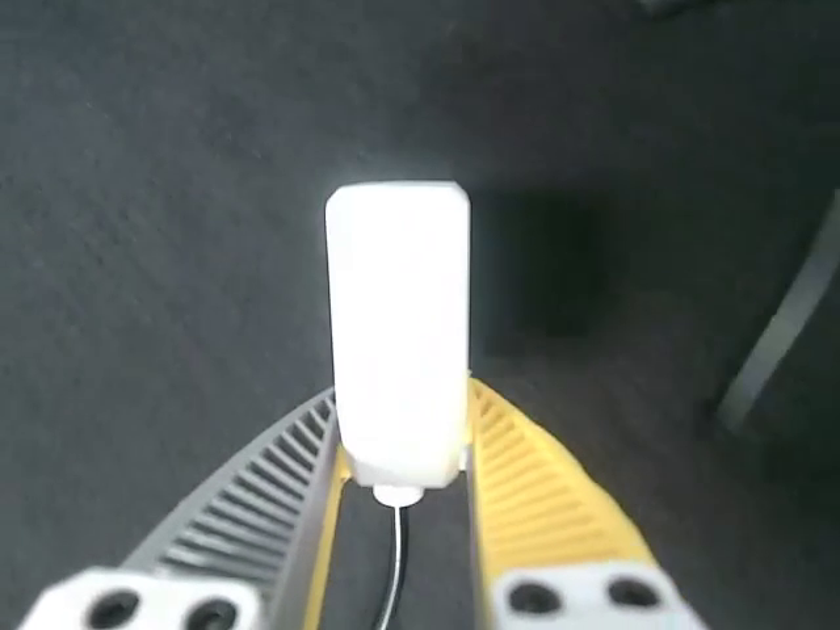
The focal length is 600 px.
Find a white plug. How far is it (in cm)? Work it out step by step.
Position in the image: (397, 316)
Endpoints: (334, 343), (467, 343)
Size in the image = 467 - 334 = 133 px
True size ≈ 2.2 cm
Depth = focal length · true size / size in the image = 600 · 2.2 / 133 = 9.9 cm
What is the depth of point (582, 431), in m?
0.136
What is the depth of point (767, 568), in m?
0.136
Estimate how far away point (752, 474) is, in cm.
13.2
